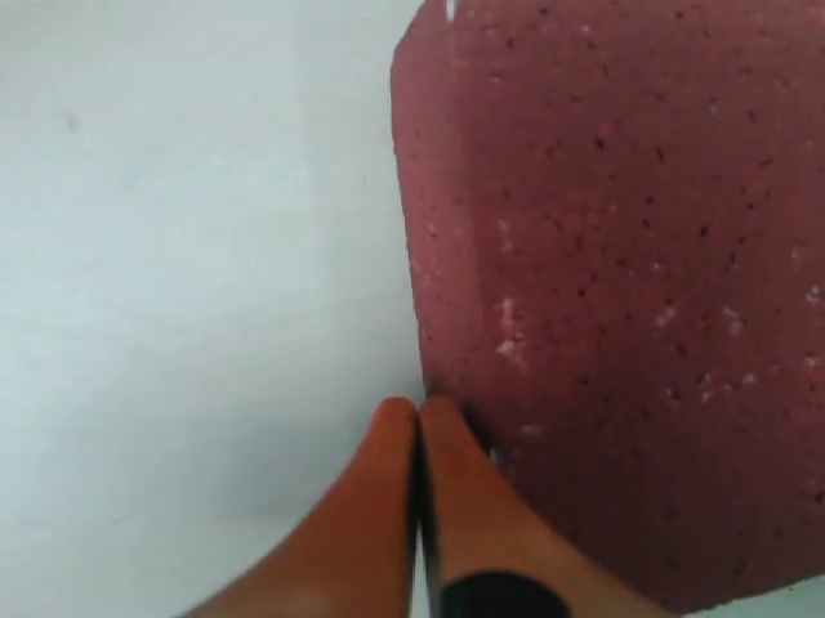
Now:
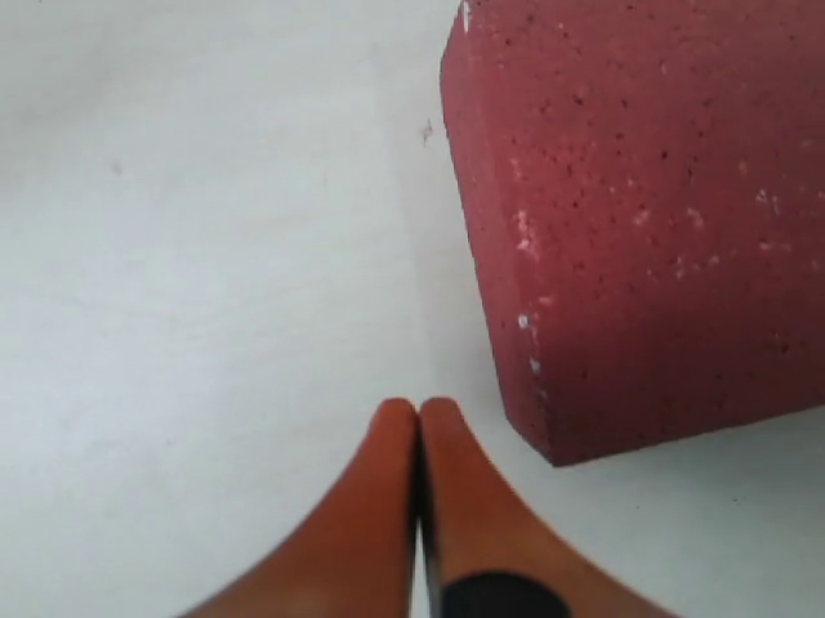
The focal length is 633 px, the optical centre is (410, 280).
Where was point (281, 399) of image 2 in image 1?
[293, 462]
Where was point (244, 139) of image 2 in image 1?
[272, 109]
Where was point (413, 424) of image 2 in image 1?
on the gripper
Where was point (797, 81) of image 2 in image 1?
out of view
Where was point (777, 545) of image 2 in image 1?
out of view
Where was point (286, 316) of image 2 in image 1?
[309, 352]
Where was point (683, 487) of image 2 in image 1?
hidden
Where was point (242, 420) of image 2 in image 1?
[239, 488]
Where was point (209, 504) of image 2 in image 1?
[184, 598]
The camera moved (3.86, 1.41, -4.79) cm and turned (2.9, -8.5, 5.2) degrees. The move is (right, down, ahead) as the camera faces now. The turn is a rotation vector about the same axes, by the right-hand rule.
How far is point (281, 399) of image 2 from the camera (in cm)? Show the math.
Match in image 1: (293, 462)
Lens distortion: small
With the camera's turn undone = (293, 462) rotated by (-2.9, 8.5, -5.2) degrees = (405, 500)
Parallax in x = 405 − 281 = 124 px
Pixels from centre = 405 − 410 = -5 px
Depth = (focal length × move right − pixels from centre × move ahead) ÷ parallax = (633 × 3.86 − (-5) × (-4.79)) ÷ 124 = (2443.38 − 23.95) ÷ 124 = 2419.43 ÷ 124 = 19.5 cm
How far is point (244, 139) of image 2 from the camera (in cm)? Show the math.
Match in image 1: (272, 109)
Lens distortion: small
With the camera's turn undone = (272, 109) rotated by (-2.9, 8.5, -5.2) degrees = (356, 155)
Parallax in x = 356 − 244 = 112 px
Pixels from centre = 356 − 410 = -54 px
Depth = (focal length × move right − pixels from centre × move ahead) ÷ parallax = (633 × 3.86 − (-54) × (-4.79)) ÷ 112 = (2443.38 − 258.66) ÷ 112 = 2184.72 ÷ 112 = 19.5 cm
